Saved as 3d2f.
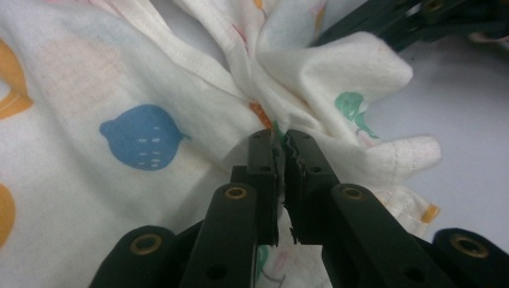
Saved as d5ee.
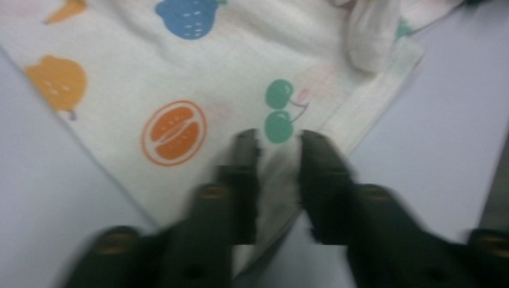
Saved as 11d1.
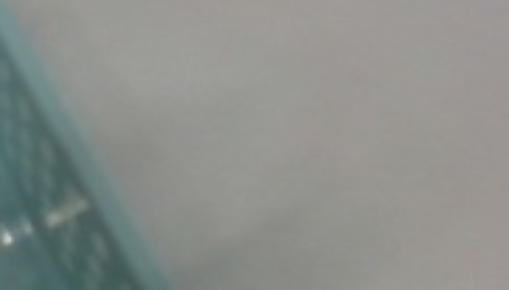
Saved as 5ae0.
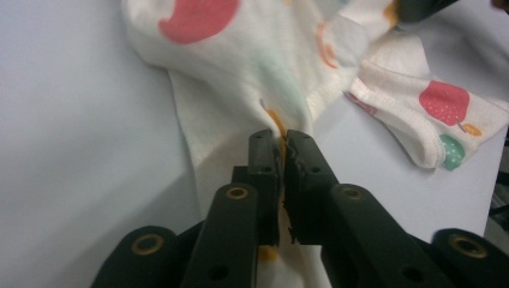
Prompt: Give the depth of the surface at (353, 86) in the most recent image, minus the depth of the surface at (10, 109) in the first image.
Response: 59 millimetres

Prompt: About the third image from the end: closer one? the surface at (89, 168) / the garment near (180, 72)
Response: The surface at (89, 168)

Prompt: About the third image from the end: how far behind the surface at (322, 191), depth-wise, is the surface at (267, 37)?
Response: Approx. 65 millimetres

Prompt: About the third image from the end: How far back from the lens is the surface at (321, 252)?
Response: Approx. 104 millimetres

